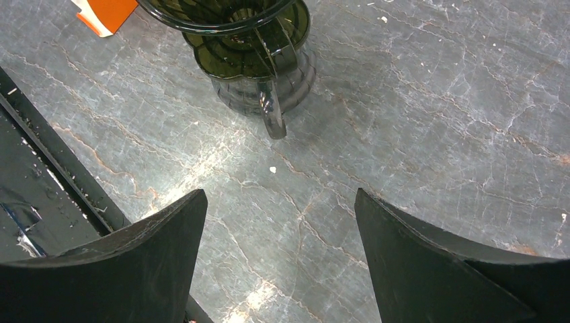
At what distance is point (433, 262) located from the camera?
0.073 m

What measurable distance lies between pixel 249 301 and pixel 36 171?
0.278 meters

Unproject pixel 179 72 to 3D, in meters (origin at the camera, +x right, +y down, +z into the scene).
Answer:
(-0.118, -0.101, 0.325)

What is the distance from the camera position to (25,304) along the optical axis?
4.9 cm

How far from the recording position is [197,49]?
0.216m

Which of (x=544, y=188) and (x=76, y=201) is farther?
(x=76, y=201)

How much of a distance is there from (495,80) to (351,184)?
18.6 centimetres

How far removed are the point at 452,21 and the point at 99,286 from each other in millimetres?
377

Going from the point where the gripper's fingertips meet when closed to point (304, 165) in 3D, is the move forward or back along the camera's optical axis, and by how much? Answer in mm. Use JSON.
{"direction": "forward", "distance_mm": 154}

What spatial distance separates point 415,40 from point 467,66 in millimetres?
61

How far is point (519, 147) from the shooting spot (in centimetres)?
29.0

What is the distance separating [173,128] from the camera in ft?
1.042

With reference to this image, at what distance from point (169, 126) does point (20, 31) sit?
0.738 ft

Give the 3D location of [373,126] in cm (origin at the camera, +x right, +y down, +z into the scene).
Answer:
(9.4, -3.7, 30.3)

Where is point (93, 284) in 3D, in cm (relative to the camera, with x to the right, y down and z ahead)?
(-4.1, 2.6, 6.1)

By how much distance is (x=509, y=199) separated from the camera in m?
0.285

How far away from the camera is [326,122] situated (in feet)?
1.006

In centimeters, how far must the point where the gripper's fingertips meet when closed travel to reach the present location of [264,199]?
15.5

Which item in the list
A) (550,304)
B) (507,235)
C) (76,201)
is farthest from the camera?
(76,201)

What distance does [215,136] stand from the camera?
1.027 ft

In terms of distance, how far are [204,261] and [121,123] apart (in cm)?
17.8

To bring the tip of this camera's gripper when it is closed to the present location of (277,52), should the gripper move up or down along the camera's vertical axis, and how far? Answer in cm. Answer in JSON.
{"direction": "up", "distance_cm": 7.4}

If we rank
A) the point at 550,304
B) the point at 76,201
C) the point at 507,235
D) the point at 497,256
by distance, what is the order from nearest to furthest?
the point at 550,304, the point at 497,256, the point at 507,235, the point at 76,201

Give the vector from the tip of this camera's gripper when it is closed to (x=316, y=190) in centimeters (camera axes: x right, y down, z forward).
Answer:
(3.6, 1.1, 15.0)

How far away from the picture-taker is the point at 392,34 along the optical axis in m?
0.312

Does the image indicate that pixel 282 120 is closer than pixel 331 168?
Yes
